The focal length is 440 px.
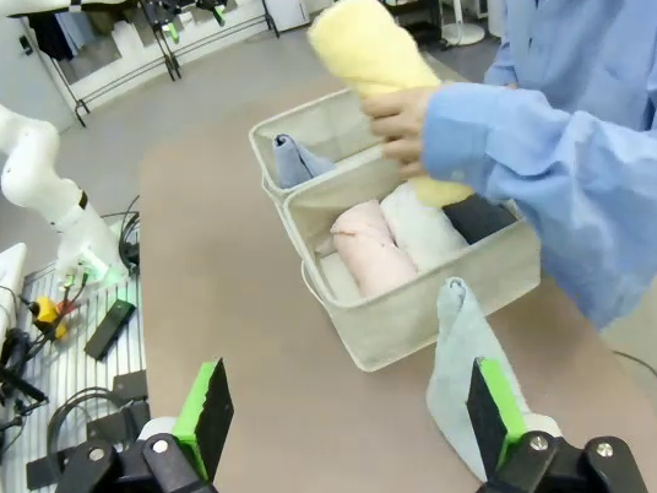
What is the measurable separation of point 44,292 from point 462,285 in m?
1.129

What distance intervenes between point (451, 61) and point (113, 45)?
3091 mm

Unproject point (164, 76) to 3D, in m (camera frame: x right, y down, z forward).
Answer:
(-1.608, -1.659, 3.952)

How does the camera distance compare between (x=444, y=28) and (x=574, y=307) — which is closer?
(x=574, y=307)

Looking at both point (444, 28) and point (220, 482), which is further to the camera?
point (444, 28)

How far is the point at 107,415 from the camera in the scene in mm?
746

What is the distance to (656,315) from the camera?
132.7 cm

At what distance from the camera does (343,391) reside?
539mm

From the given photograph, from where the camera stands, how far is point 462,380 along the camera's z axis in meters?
0.377

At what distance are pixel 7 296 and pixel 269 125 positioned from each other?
2.870 feet

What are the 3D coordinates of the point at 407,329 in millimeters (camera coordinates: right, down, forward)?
(91, 96, 506)

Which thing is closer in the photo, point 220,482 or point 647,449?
point 647,449

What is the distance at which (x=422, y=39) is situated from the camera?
2.896 metres

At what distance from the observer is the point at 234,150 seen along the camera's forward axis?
980 millimetres

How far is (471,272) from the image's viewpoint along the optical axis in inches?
18.94

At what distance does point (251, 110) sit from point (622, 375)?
98.6 cm

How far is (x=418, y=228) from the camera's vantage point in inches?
22.66
